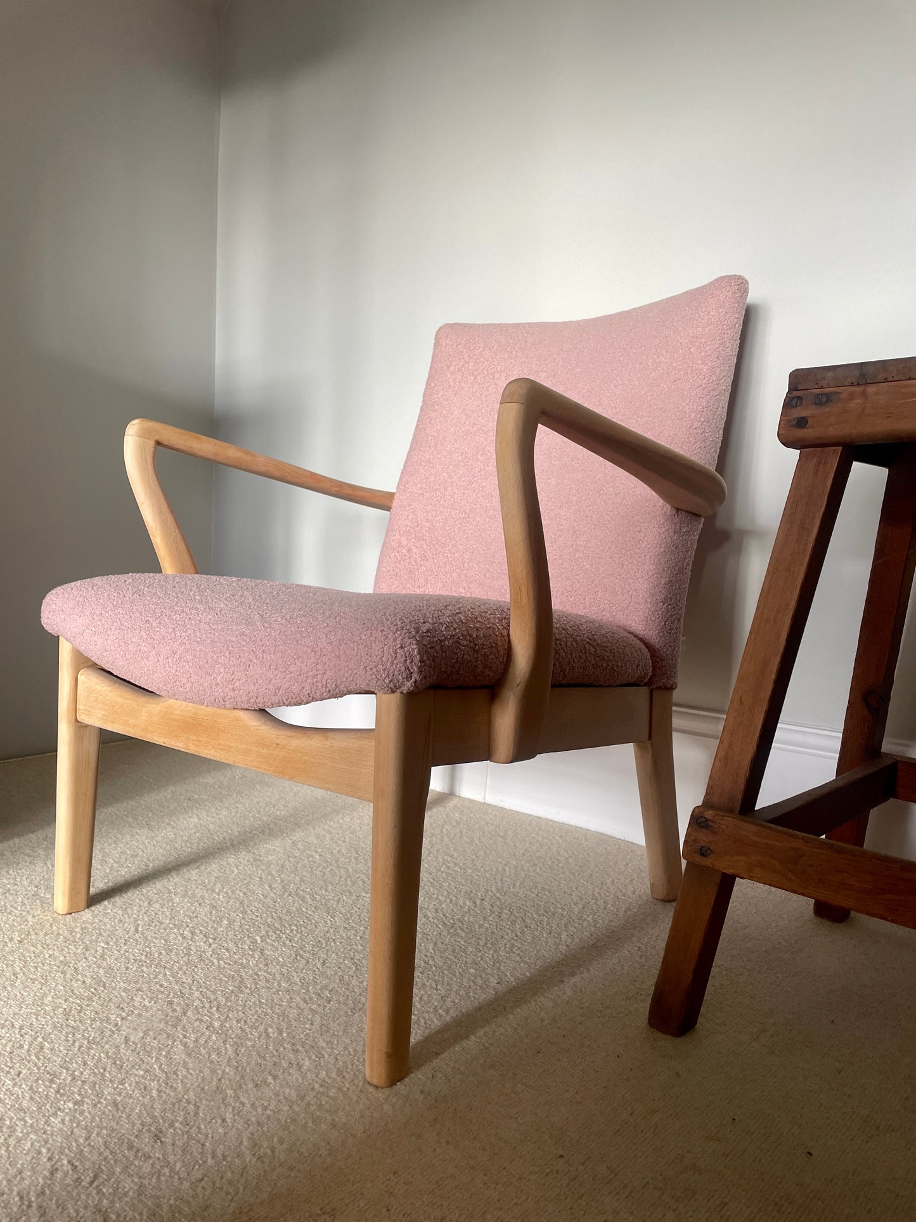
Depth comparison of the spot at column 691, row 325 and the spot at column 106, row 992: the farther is the spot at column 691, row 325.
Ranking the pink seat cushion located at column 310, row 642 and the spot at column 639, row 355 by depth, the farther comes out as the spot at column 639, row 355.
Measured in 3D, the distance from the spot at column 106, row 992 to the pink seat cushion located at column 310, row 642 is 0.52 m.
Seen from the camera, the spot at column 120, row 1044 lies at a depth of 1.34 m.
